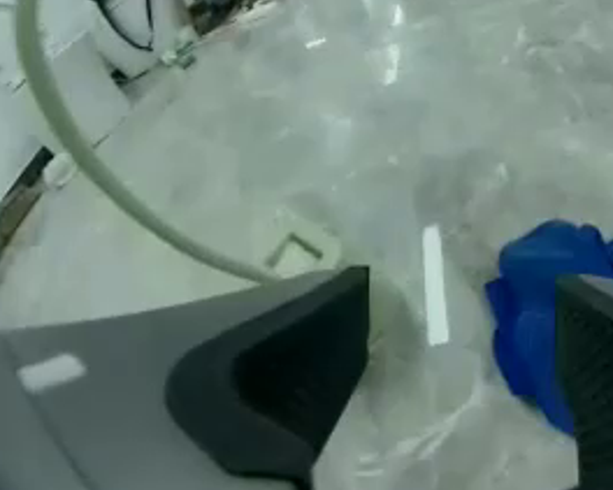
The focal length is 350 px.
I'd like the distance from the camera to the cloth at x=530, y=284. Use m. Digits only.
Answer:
0.266
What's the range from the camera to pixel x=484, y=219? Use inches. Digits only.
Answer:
14.4
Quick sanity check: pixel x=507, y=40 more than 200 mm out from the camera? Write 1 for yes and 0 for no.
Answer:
1
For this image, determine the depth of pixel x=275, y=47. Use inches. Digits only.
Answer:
42.4
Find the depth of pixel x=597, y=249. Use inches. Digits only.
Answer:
9.4
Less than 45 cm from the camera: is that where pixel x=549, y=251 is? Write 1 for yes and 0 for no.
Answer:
1
